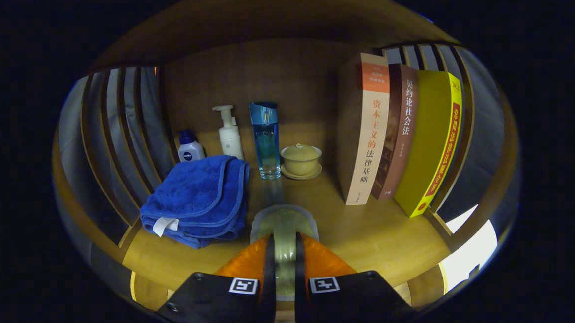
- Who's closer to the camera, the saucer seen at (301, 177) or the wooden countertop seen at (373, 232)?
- the wooden countertop
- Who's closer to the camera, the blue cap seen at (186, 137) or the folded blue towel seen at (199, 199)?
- the folded blue towel
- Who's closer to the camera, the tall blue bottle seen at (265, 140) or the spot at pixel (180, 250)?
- the spot at pixel (180, 250)
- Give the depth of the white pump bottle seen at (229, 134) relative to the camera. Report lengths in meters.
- 0.328 metres
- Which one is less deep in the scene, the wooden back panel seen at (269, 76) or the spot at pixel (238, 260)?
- the spot at pixel (238, 260)
